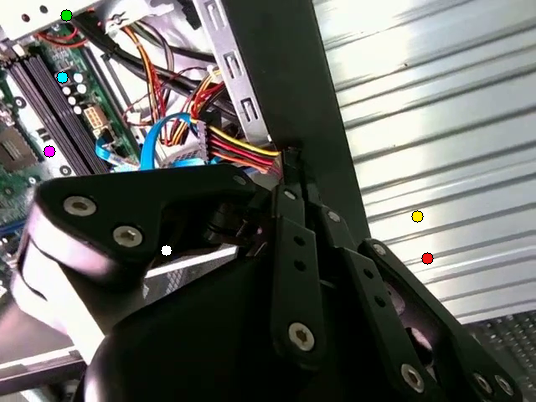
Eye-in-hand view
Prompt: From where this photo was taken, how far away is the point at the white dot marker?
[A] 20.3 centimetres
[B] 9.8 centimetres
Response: [B] 9.8 centimetres

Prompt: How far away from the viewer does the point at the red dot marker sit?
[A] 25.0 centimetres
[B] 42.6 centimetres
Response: [B] 42.6 centimetres

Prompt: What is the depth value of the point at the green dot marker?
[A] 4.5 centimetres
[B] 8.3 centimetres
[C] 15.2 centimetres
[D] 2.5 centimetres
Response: [C] 15.2 centimetres

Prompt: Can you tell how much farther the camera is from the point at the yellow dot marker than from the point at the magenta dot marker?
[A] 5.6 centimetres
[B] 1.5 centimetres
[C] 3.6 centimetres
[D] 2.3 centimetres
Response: [A] 5.6 centimetres

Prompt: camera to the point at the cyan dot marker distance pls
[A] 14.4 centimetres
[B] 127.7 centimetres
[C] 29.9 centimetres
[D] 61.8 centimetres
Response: [C] 29.9 centimetres

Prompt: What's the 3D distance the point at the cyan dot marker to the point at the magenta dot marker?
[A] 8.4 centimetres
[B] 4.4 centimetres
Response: [A] 8.4 centimetres

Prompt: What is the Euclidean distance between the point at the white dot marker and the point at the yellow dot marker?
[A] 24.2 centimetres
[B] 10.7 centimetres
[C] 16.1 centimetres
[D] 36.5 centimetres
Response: [D] 36.5 centimetres

